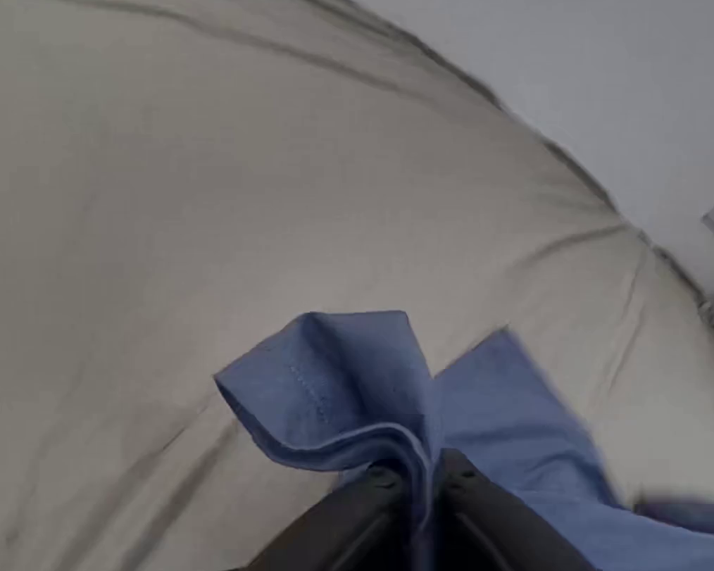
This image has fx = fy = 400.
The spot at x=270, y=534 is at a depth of 21.2 centimeters.
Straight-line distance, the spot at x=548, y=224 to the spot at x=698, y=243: 92.0 centimeters.
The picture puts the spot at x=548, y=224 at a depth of 69.1 centimeters.
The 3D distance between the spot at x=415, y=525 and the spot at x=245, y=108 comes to 49.0 centimeters.
